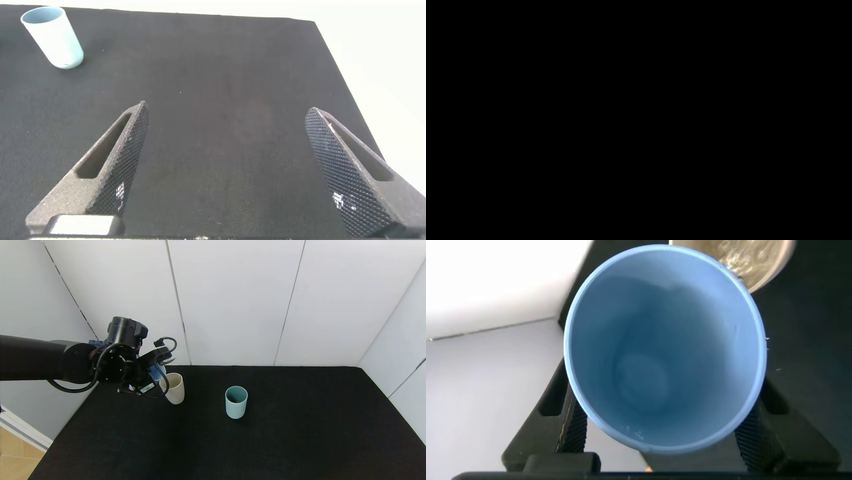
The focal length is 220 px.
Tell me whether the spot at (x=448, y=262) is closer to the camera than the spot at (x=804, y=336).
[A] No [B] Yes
A
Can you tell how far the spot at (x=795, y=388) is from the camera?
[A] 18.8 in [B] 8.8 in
B
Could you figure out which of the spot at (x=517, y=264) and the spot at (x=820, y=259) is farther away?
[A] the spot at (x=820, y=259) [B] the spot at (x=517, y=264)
B
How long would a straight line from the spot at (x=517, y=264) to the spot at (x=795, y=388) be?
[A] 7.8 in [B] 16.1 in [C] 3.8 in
B
